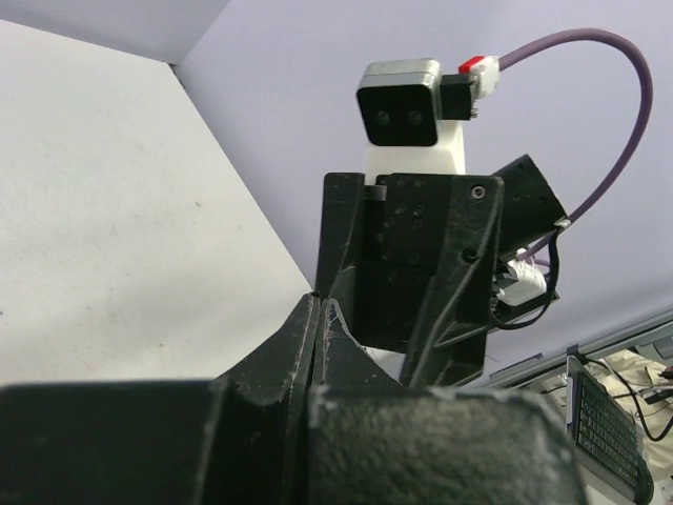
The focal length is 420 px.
From the viewpoint of this photo, pixel 593,104 is 0.692 m away.
Pixel 670,287 sits 0.701 m from the camera.
Pixel 670,287 and pixel 49,328 are 0.936 m apart.
Taking depth into account, pixel 459,125 and pixel 168,110 are 0.811 m apart.
The distance from the camera to pixel 596,352 is 0.751 m.
Pixel 617,477 is more remote from the camera than pixel 459,125 by 0.517 m.
